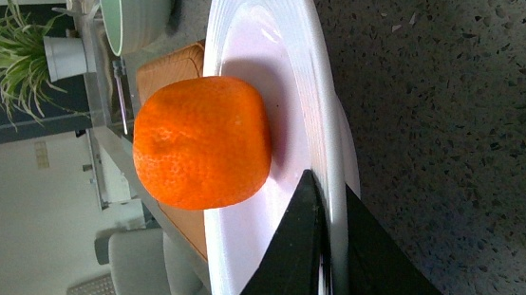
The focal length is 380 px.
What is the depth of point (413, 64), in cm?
13.6
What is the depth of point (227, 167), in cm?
16.2
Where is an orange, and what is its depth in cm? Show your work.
Position in the image: (202, 142)
Opposite edges: (132, 153), (270, 134)
Span in pixels = √((270 − 132)² + (153 − 134)²) = 139 px
True span ≈ 6.2 cm
Distance from the camera = focal length × true span ÷ span in pixels = 380 × 6.2 ÷ 139 = 16.9 cm
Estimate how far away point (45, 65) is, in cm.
149.0
